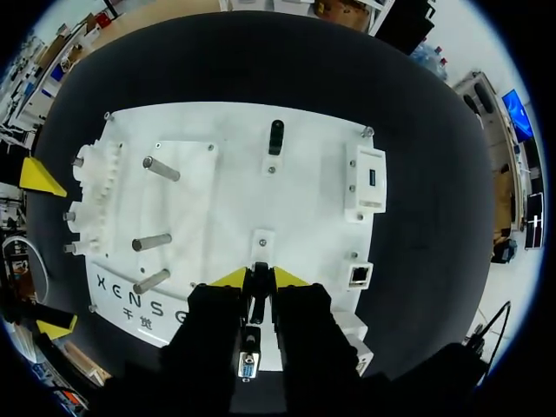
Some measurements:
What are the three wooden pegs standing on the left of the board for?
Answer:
The three pegs on the left of the board look like metal, not wood, and I can't tell what they are for.
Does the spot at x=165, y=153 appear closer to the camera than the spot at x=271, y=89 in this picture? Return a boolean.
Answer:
True
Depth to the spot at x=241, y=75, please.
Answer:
155 millimeters
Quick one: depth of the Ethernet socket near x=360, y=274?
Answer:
122 millimeters
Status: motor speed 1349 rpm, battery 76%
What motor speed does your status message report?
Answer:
My status message reports a motor speed of 1349 rpm.
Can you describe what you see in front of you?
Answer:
I see a white board with metal pegs, sockets and connectors mounted on it, lying on a dark table in a cluttered room, with my dark gripper at the bottom of the view.
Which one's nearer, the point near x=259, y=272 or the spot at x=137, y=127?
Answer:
The point near x=259, y=272
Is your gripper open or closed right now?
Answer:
Closed or nearly closed
